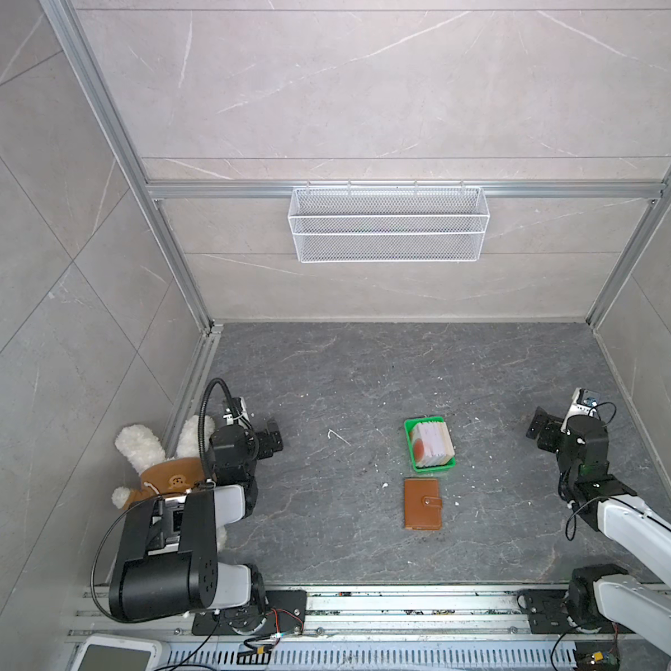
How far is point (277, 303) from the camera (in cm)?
122.0
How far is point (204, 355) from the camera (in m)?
1.193
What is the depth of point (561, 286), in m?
1.172
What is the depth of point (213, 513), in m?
0.489
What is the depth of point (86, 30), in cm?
72.5
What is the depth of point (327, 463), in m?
0.945
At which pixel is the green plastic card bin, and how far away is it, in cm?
(409, 424), 96.8 cm
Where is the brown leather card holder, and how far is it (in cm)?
(422, 502), 86.4 cm
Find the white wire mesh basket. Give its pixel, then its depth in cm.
(319, 232), 95.5 cm
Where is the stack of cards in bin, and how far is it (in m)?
(431, 442), 0.922 m
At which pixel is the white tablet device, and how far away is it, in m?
(104, 651), 0.665 m
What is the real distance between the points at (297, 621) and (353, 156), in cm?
93.2
